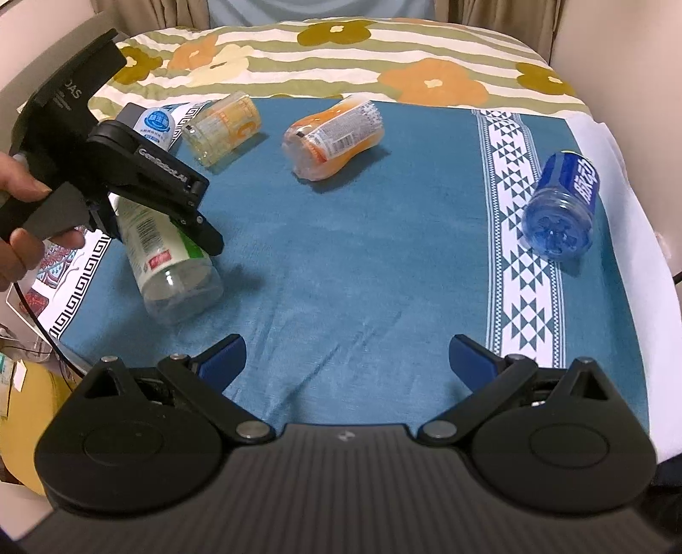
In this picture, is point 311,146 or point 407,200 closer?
point 311,146

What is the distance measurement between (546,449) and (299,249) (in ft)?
0.790

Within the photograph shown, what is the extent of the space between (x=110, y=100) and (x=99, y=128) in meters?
1.119

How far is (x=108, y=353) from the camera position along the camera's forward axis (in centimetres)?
22.7

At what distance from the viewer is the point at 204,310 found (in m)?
0.244

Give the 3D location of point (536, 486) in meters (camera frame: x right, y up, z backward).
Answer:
(0.032, -0.037, -0.035)

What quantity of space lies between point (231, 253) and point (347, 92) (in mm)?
612

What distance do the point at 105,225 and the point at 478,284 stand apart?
0.298 meters

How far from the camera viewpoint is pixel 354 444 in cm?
5.3

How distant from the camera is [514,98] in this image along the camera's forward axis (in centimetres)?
65.0

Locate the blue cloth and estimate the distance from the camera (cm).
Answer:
(384, 255), 25.6 cm

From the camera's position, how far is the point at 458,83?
70.0 cm

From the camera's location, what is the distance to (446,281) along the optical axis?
0.787 feet

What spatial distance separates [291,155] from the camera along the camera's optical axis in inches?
11.06

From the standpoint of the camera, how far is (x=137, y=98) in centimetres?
85.1

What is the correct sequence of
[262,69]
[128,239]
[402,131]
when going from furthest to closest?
[262,69], [402,131], [128,239]

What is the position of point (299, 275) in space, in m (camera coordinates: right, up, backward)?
(-0.036, -0.012, -0.254)

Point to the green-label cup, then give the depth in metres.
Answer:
(170, 255), 0.192 metres

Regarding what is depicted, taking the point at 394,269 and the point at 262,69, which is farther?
the point at 262,69
